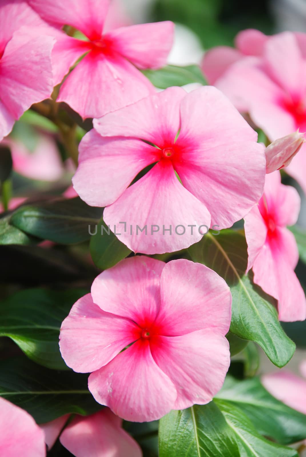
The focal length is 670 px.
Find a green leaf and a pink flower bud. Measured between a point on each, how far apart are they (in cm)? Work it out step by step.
Green leaf: at (245, 294), depth ≈ 16.4 cm
Pink flower bud: at (283, 151), depth ≈ 15.5 cm
Gap in the image plane ≈ 3.5 cm
Depth gap = 16.4 − 15.5 = 0.9 cm
Straight-line distance = √(gap in the image plane² + depth gap²) = √(3.5² + 0.9²) = 3.6 cm
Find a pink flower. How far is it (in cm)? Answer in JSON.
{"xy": [191, 156], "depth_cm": 15.6}
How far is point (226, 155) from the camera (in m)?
0.152
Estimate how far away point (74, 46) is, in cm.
17.1
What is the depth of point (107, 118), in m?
0.157
